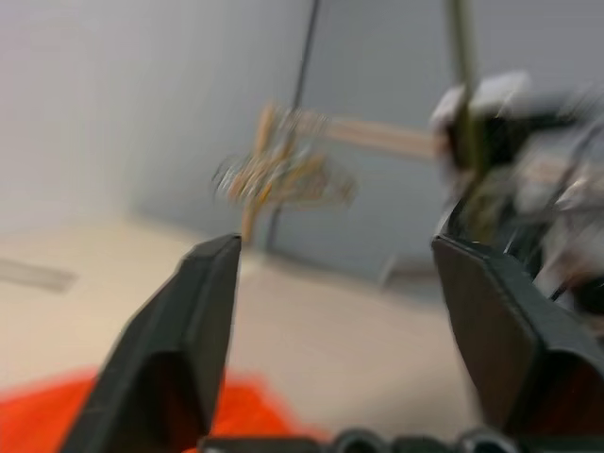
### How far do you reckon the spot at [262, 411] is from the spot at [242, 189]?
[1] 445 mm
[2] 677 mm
1

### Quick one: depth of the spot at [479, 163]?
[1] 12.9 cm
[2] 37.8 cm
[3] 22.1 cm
3

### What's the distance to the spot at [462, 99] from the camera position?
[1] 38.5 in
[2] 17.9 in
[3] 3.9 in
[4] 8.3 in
4

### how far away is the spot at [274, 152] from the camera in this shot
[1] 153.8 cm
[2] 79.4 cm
2

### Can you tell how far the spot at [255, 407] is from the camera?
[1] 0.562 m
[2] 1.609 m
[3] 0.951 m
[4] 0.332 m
4

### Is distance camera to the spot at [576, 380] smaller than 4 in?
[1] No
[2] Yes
2

